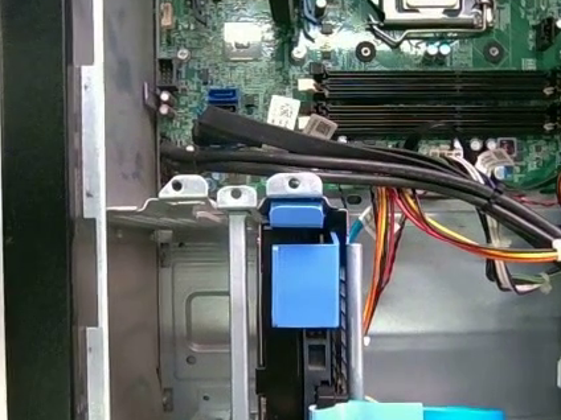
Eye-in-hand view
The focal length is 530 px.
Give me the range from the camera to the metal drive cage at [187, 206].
177mm
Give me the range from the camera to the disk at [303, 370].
163mm
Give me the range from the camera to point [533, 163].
304mm
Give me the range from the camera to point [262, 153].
242mm
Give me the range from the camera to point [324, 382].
163mm
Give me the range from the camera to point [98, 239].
154mm
